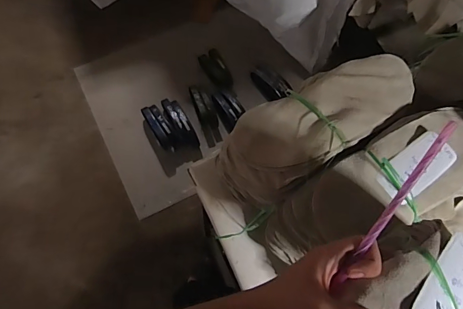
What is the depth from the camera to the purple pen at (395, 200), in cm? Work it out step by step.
Opposite edges: (454, 121), (330, 288)
True size across the view ≈ 17.7 cm
Size in the image = sqrt((454 - 330)^2 + (288 - 121)^2) = 208 px
Focal length ≈ 360 px
Distance from the camera = focal length * true size / size in the image = 360 * 17.7 / 208 = 30.6 cm
